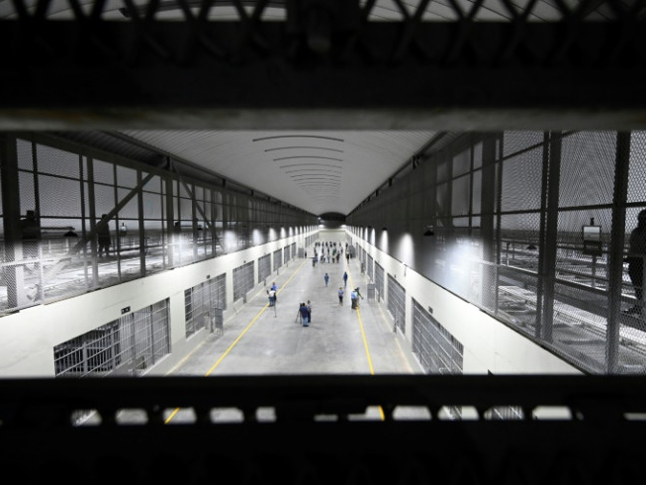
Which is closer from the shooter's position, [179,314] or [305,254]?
[179,314]

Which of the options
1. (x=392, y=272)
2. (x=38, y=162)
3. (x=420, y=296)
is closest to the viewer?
(x=38, y=162)

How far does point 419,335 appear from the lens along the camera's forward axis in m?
13.0

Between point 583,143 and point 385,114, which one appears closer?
point 385,114

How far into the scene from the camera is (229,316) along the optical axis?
809 inches

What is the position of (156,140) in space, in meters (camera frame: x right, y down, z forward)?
(-6.12, -3.77, 11.84)

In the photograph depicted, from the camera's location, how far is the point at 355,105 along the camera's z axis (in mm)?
1599

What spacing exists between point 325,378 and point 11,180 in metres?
9.63

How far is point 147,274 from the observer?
1255 cm

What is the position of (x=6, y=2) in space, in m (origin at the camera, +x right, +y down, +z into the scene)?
(-5.74, -4.36, 5.88)

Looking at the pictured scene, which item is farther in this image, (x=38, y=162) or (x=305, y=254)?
(x=305, y=254)

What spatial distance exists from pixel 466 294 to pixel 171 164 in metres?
13.0

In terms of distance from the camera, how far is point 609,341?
14.2 ft

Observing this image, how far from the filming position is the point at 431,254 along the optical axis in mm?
10936

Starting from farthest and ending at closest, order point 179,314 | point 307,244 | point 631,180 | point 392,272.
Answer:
point 307,244 → point 392,272 → point 179,314 → point 631,180

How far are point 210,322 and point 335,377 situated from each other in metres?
16.8

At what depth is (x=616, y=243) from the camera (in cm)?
422

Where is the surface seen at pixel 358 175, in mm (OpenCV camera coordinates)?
(2510, -4691, 22335)

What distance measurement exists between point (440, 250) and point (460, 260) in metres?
1.66

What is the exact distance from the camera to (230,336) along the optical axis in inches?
681

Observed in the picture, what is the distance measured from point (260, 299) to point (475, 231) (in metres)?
19.9

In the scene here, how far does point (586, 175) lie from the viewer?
4802mm

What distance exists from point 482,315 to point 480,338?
55cm
